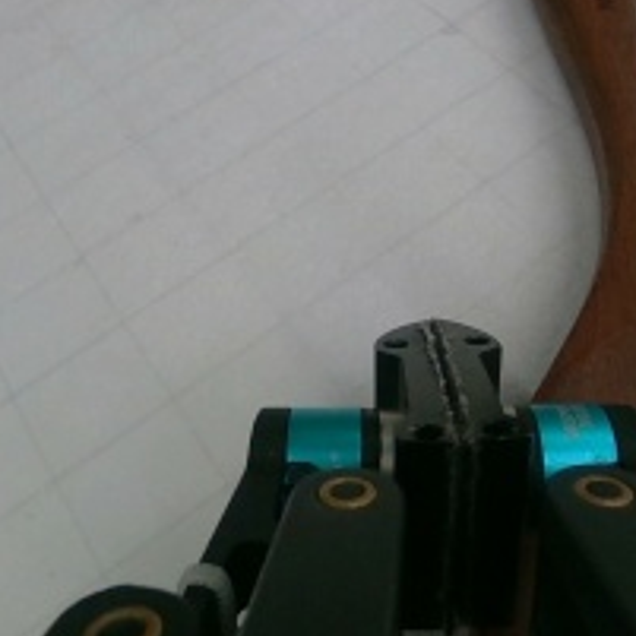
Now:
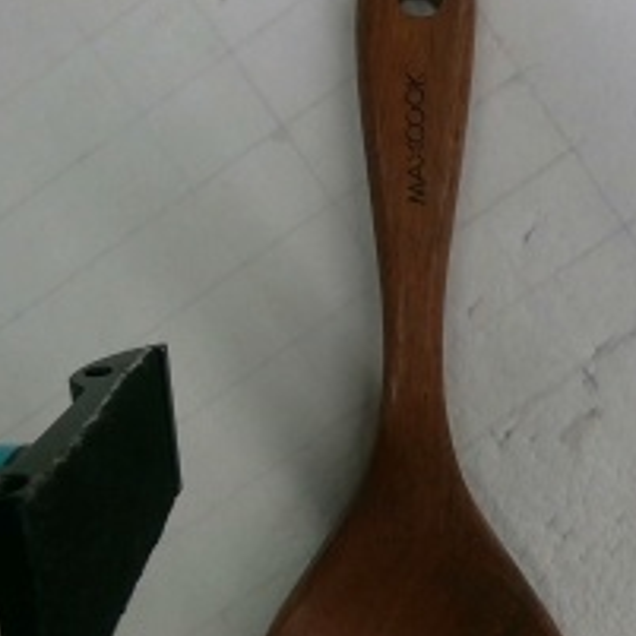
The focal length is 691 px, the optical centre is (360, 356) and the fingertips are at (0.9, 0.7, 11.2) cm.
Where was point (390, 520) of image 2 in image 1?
out of view
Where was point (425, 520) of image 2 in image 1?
out of view
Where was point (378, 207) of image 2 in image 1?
[565, 29]
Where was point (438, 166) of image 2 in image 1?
out of view
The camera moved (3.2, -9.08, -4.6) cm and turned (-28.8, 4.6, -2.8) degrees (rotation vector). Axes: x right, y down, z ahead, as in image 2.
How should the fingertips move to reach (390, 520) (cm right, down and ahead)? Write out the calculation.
Match in image 1: out of view, so can't triangulate
Depth by eye ≈ 13.6 cm
Right of the camera = (x − centre x) × depth / focal length = (390 − 360) × 13.6 / 691 = 0.6 cm
Down from the camera = (y − centre y) × depth / focal length = (520 − 356) × 13.6 / 691 = 3.2 cm
From the fingertips = (right, down, depth) − fingertips = (0.6, 3.2, 13.6) − (0.9, 0.7, 11.2) = (-0.3, 2.5, 2.4) cm
Would the fingertips close on that exact spot? no
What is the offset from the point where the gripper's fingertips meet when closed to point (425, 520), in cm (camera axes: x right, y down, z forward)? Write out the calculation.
Match in image 1: out of view, so can't triangulate
Depth by eye ≈ 13.6 cm
Right of the camera = (x − centre x) × depth / focal length = (425 − 360) × 13.6 / 691 = 1.3 cm
Down from the camera = (y − centre y) × depth / focal length = (520 − 356) × 13.6 / 691 = 3.2 cm
From the fingertips = (right, down, depth) − fingertips = (1.3, 3.2, 13.6) − (0.9, 0.7, 11.2) = (0.4, 2.5, 2.4) cm
Would the fingertips close on that exact spot? no
